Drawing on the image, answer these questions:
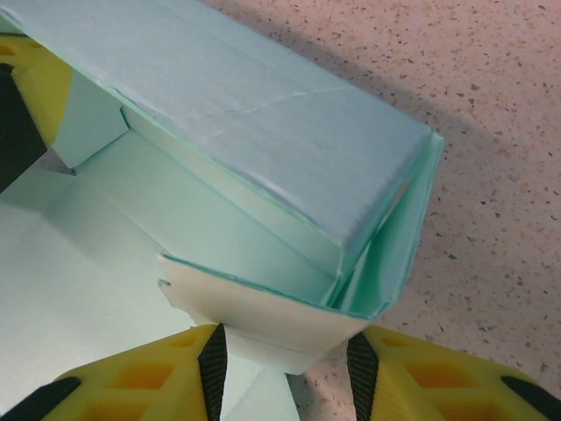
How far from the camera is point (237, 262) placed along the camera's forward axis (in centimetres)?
16.8

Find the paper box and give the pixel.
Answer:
(264, 115)

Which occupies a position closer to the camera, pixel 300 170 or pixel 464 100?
pixel 300 170

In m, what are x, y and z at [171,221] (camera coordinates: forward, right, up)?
(0.177, -0.057, -0.004)

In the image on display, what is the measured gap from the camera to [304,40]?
0.673 feet

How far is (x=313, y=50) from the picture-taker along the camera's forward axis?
202mm

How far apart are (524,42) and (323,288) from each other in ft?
0.588

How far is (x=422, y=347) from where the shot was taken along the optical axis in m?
0.074

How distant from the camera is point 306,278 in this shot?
0.163 meters

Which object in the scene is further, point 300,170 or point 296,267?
point 296,267

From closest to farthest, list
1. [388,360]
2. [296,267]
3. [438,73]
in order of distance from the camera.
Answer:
1. [388,360]
2. [296,267]
3. [438,73]

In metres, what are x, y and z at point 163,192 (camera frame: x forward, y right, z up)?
(0.183, -0.063, 0.011)

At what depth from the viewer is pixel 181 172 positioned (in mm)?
185

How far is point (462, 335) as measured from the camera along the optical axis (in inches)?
5.90

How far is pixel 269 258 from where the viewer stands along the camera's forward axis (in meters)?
0.167

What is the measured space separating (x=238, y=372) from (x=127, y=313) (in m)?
0.061

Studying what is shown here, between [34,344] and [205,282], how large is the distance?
14.8 centimetres

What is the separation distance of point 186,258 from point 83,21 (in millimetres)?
111
